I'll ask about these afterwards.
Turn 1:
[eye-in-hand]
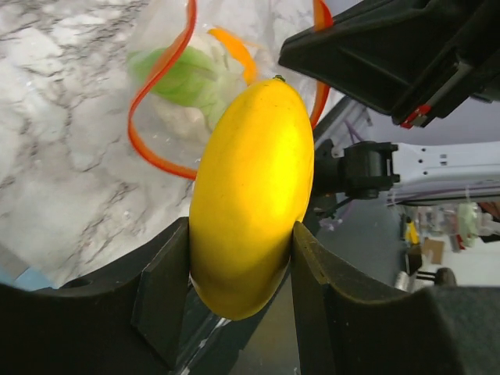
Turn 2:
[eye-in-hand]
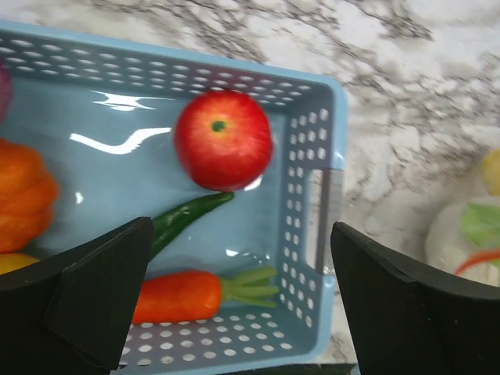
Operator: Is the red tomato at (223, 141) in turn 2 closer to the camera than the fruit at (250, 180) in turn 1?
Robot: No
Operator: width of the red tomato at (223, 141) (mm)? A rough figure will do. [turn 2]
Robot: 69 mm
